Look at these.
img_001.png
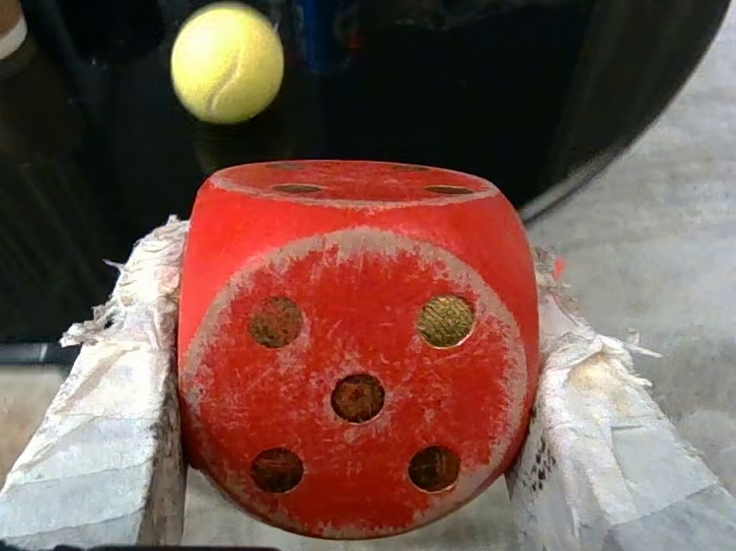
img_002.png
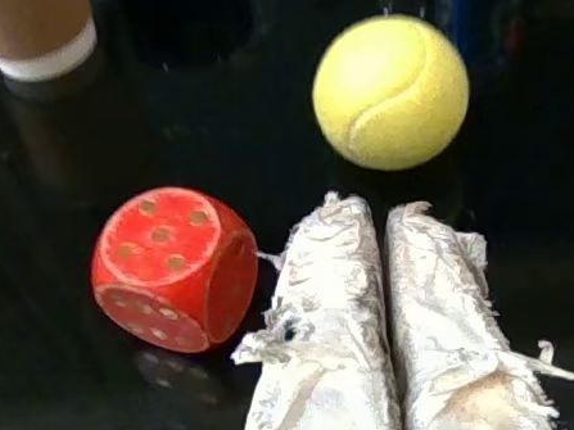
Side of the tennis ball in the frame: right.
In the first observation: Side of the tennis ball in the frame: left.
